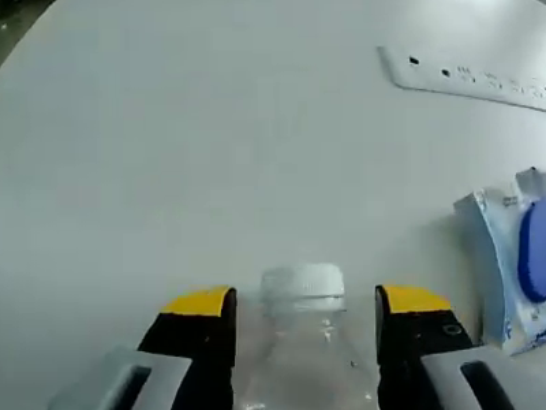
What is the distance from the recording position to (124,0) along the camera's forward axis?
0.248 metres

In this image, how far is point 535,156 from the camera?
0.581 ft

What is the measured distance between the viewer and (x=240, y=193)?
0.158m

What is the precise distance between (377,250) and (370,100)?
4.33 inches

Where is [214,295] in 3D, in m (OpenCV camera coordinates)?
(-0.022, 0.035, 0.105)

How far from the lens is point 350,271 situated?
0.464 feet

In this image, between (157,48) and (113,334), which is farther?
(157,48)

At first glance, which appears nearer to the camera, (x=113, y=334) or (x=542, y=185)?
(x=113, y=334)

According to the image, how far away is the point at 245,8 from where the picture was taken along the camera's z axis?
235 millimetres

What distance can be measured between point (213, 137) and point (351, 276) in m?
0.113

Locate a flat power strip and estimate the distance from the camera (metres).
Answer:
(472, 82), 0.209 metres

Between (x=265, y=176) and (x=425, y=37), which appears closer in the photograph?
(x=265, y=176)

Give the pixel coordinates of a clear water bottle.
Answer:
(309, 397)

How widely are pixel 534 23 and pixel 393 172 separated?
24.67 inches

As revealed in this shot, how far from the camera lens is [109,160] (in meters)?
0.163

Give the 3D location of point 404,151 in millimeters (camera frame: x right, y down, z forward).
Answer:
(86, -34, 173)

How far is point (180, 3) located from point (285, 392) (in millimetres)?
339

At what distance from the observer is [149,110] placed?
17.9 cm

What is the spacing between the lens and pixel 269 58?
203mm
